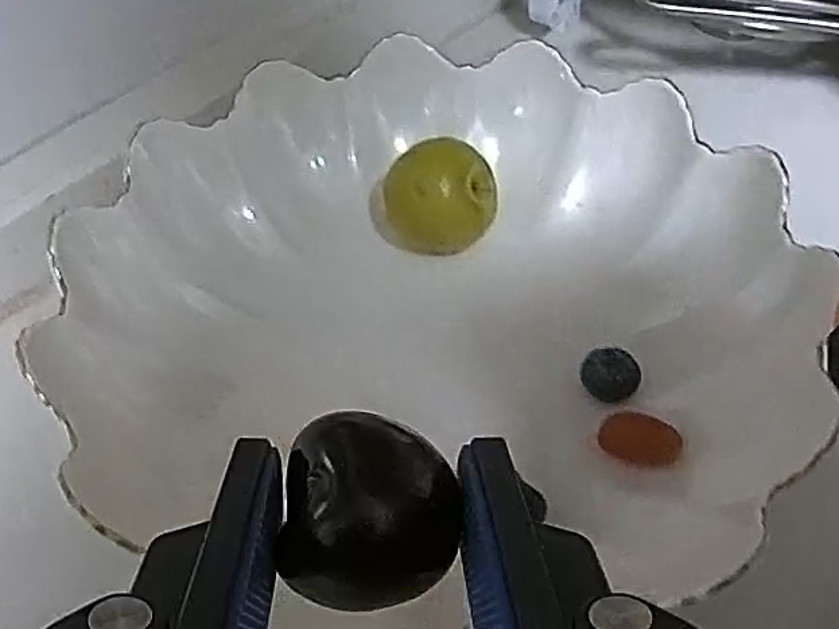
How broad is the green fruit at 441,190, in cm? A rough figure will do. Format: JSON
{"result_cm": 5}
